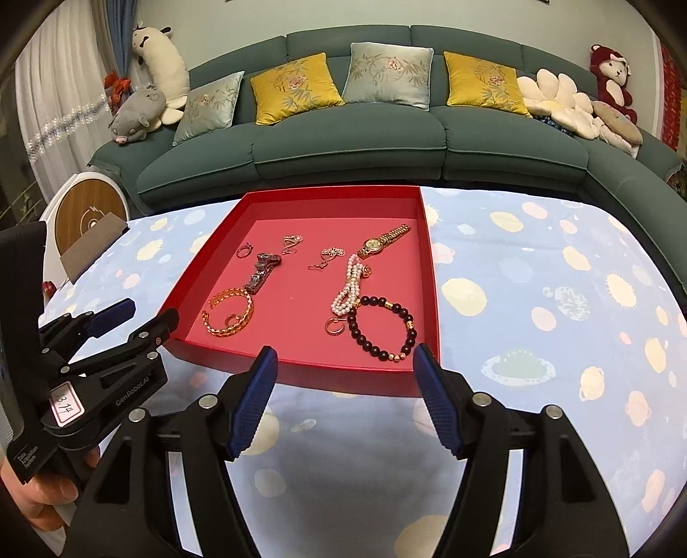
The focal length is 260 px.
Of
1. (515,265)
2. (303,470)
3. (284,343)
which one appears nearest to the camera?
(303,470)

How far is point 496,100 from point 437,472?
4.389 feet

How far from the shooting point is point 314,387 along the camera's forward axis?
0.622 feet

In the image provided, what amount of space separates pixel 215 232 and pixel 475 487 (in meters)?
0.323

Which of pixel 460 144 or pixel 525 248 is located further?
pixel 460 144

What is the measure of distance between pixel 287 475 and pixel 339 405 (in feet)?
0.221

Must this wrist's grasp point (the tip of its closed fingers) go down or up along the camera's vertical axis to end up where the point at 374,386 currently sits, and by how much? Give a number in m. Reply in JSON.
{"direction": "down", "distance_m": 0.037}

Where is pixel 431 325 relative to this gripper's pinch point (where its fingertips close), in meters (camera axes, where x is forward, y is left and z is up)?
(0.057, -0.063, 0.002)

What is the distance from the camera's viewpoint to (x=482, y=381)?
0.177 meters

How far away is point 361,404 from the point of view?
180mm

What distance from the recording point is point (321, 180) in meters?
0.923

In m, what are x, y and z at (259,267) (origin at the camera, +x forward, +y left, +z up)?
(0.286, 0.095, 0.013)

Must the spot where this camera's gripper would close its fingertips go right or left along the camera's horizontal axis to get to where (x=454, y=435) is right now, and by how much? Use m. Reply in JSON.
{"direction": "right", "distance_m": 0.031}

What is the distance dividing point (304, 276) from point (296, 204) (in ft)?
0.414

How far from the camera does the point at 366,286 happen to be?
26.2 centimetres

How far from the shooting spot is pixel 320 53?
1.042 meters

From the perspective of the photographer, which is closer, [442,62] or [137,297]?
[137,297]

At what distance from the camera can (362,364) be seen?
204 mm

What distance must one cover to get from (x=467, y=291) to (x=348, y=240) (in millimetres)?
151

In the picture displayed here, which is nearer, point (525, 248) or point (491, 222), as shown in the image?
point (525, 248)

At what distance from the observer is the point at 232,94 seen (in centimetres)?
104.9

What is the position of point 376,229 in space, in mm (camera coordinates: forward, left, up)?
(327, -41, 62)

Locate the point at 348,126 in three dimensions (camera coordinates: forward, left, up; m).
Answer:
(0.818, -0.014, 0.532)

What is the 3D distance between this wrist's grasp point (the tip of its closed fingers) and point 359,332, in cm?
9.2

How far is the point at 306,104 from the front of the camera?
3.300ft

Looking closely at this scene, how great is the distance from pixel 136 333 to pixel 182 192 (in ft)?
3.567

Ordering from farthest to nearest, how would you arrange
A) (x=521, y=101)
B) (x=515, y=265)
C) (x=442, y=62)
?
(x=442, y=62)
(x=521, y=101)
(x=515, y=265)
